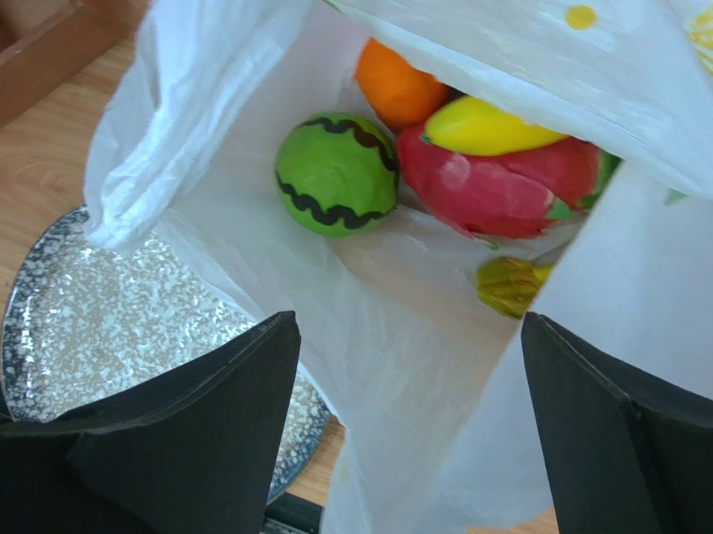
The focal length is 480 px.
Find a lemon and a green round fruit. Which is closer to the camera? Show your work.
Lemon: at (484, 128), depth ≈ 24.2 cm
Green round fruit: at (336, 172), depth ≈ 28.9 cm
Depths: 24.2 < 28.9
Closer to the camera: lemon
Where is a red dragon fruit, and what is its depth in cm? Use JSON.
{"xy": [500, 183], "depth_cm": 27.2}
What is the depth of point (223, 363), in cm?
9.9
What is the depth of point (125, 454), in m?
0.06
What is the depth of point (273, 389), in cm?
12.1
